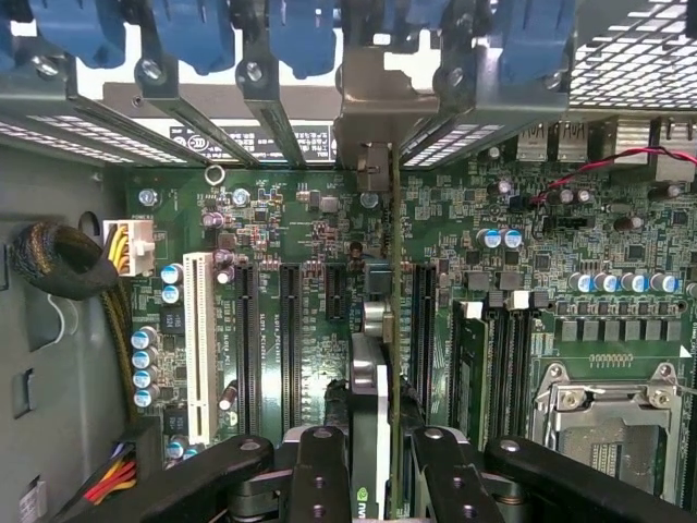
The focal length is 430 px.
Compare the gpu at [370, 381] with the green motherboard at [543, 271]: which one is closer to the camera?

the gpu

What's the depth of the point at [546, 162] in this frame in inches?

about 7.7 inches

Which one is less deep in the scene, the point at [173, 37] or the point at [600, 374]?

the point at [173, 37]

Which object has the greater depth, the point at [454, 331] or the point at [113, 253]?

the point at [454, 331]

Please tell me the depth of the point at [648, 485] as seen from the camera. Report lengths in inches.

about 8.5 inches

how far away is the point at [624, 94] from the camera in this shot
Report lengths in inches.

about 5.7 inches

